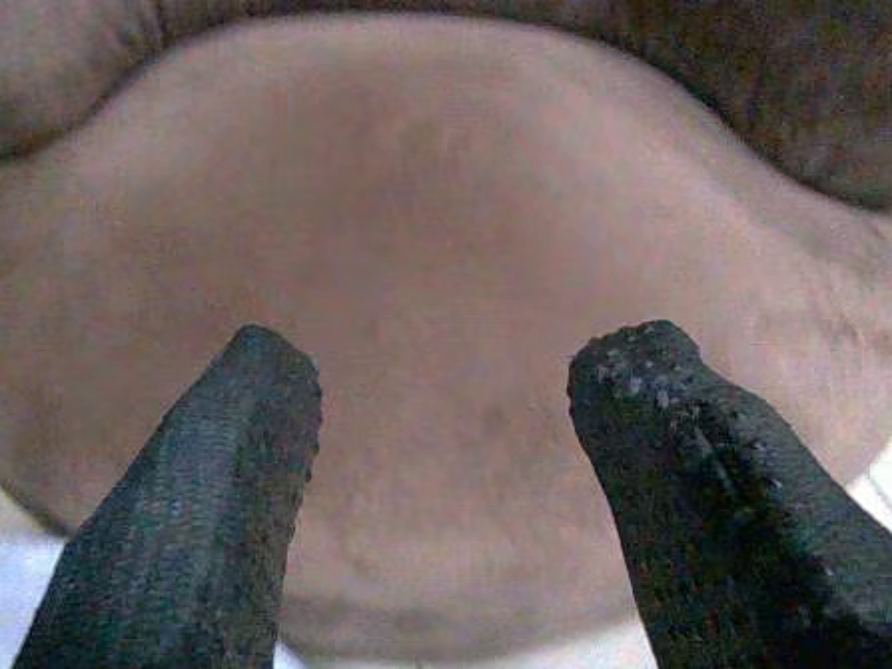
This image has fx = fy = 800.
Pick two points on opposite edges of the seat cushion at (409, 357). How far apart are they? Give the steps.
Actual size ≈ 54.1 cm
Edges: (409, 16), (409, 656)
Apparent size = 656 − 16 = 640 px
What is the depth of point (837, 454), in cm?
53.1
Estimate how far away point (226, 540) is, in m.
0.065
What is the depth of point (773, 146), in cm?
65.9
